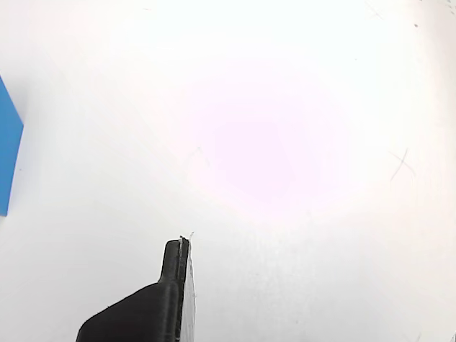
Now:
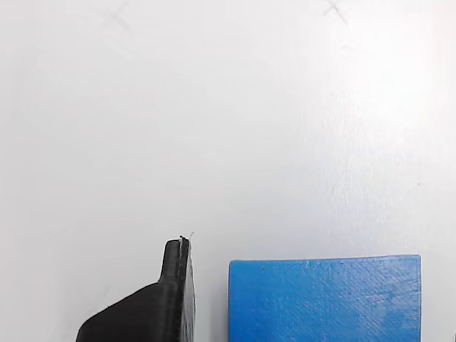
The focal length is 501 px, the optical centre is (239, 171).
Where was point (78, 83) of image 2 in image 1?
out of view
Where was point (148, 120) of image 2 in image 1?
out of view
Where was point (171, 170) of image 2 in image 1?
out of view
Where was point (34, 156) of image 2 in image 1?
out of view
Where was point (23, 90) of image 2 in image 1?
out of view
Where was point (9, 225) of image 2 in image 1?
out of view
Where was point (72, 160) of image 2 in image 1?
out of view
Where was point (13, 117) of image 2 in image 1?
out of view
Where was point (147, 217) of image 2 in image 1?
out of view
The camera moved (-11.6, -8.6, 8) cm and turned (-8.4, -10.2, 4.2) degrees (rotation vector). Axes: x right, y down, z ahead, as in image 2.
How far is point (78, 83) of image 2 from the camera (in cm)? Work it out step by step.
Same point in image 1: out of view, so can't triangulate
Depth by eye ≈ 19.6 cm
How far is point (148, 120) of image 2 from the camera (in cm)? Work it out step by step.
Same point in image 1: out of view, so can't triangulate
Depth by eye ≈ 19.0 cm
